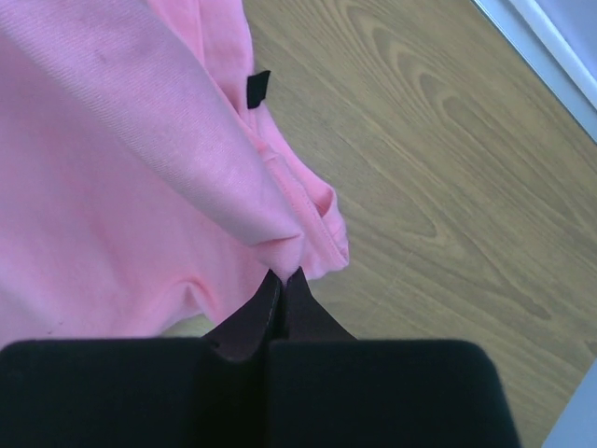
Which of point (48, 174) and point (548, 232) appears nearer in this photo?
point (48, 174)

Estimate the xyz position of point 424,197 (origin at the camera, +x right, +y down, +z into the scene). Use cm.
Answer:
(8.4, -2.0, 24.8)

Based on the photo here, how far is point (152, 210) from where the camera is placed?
18.7 centimetres

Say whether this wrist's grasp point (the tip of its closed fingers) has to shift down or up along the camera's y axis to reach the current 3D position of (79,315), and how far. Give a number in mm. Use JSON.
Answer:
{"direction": "down", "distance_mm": 25}

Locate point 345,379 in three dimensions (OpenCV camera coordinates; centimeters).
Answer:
(0.4, 1.3, 3.2)

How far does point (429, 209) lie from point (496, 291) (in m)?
0.090

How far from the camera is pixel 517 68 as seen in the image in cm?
25.5

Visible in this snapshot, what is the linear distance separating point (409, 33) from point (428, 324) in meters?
0.196

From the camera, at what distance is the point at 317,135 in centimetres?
22.2

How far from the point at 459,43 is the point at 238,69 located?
0.149 meters

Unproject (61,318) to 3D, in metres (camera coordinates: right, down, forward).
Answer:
(-0.118, 0.045, 0.180)

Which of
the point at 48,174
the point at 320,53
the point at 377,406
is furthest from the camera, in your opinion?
the point at 320,53

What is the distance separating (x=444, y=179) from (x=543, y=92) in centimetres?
10.3

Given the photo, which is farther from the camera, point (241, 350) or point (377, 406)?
point (241, 350)

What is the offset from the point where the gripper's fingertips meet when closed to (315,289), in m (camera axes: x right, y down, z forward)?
(0.015, 0.021, 0.086)

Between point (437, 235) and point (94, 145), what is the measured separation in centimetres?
21.4

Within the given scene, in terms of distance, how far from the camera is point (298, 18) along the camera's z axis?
0.686 ft

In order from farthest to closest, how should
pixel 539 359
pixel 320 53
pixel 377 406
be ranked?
pixel 539 359
pixel 320 53
pixel 377 406

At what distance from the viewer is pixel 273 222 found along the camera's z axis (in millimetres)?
146

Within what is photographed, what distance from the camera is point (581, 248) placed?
29.7cm

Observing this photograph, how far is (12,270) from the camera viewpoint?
0.170m

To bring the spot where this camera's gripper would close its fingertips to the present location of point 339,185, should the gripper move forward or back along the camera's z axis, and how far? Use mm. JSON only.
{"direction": "forward", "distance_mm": 81}

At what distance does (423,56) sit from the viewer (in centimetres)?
23.4

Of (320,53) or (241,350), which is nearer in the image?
(241,350)

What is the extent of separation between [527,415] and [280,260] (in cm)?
29.4

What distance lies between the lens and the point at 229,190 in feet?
0.456

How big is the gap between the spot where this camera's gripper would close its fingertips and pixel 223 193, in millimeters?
41
